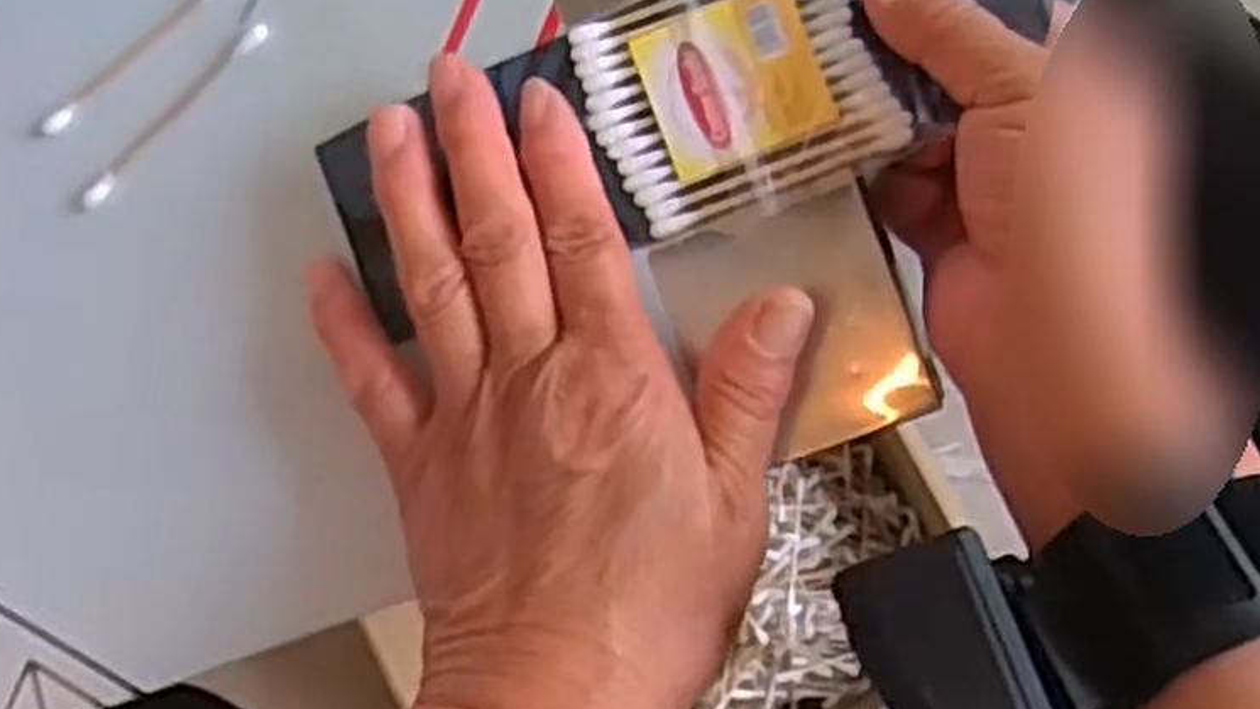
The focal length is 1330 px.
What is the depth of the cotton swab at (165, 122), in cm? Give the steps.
Opposite edges: (265, 23), (79, 209)
True size: about 7.3 cm
Size in the image = sqrt((265 - 79)^2 + (209 - 23)^2) = 263 px
Distance from the camera = focal length * true size / size in the image = 1330 * 7.3 / 263 = 36.9 cm
